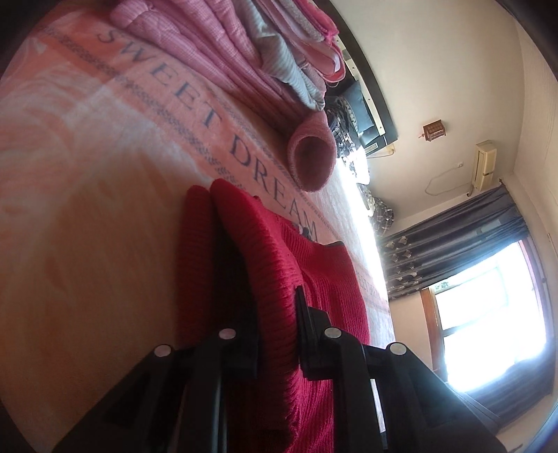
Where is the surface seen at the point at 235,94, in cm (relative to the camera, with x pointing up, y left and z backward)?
(19.5, 5.9, -24.2)

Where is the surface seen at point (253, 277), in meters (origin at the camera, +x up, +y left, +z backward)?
(-0.019, 0.012, -0.096)

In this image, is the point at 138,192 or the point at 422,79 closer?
the point at 138,192

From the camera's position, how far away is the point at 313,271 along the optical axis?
0.731ft

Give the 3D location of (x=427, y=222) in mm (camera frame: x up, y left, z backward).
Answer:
(204, -2113, -2512)

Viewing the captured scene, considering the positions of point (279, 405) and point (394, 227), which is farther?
point (394, 227)

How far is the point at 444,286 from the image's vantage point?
2.118 meters

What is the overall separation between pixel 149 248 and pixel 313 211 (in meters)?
0.295

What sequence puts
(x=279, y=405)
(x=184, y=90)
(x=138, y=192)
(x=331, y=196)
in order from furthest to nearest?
(x=331, y=196), (x=184, y=90), (x=138, y=192), (x=279, y=405)

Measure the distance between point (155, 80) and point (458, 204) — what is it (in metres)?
3.432

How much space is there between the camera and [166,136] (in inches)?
4.98

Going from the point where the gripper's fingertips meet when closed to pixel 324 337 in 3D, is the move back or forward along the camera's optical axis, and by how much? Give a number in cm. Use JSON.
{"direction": "back", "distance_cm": 5.7}

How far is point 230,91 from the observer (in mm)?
233

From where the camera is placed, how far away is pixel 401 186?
89.47 inches

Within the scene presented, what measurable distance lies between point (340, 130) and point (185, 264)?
4.167 ft

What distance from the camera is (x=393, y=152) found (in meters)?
1.855

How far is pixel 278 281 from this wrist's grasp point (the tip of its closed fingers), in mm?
39

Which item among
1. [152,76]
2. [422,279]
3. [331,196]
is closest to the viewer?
[152,76]

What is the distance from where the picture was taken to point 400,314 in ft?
7.756

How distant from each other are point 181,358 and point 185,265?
56 millimetres

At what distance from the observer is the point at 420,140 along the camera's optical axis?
1.693m

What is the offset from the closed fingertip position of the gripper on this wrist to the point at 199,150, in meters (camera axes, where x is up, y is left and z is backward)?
(0.104, 0.064, -0.025)

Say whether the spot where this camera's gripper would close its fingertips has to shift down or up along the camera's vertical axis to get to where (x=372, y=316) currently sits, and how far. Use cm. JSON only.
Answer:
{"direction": "down", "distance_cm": 18.4}

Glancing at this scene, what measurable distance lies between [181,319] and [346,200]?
769 millimetres

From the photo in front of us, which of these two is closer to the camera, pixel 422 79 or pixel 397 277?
pixel 422 79

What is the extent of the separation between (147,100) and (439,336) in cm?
309.6

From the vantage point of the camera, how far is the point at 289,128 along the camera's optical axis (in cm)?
33.8
